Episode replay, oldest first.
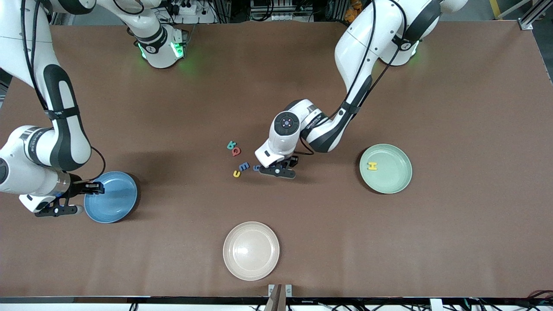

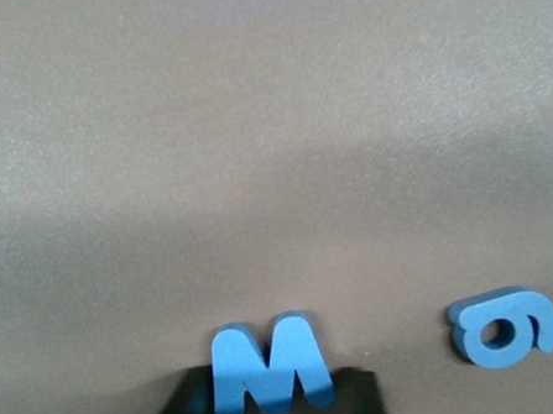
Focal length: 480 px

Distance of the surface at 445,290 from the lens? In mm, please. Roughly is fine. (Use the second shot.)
Somewhere near 154 mm.
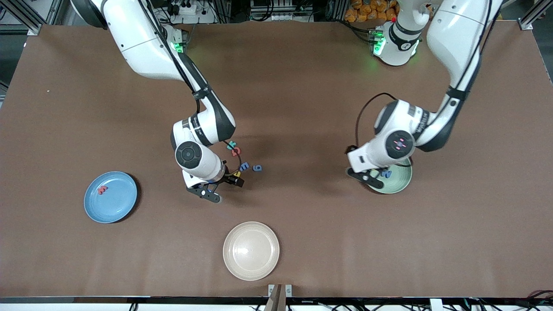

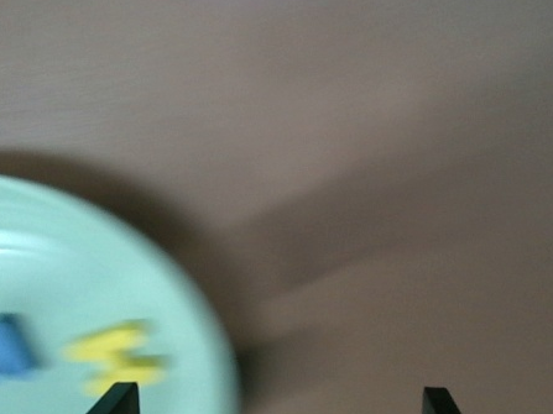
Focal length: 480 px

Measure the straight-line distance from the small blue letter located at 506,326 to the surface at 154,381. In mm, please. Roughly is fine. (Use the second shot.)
Around 116 mm.
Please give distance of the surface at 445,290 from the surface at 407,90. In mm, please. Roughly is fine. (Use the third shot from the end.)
roughly 66 mm
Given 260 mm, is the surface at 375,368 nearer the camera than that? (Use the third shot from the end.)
yes
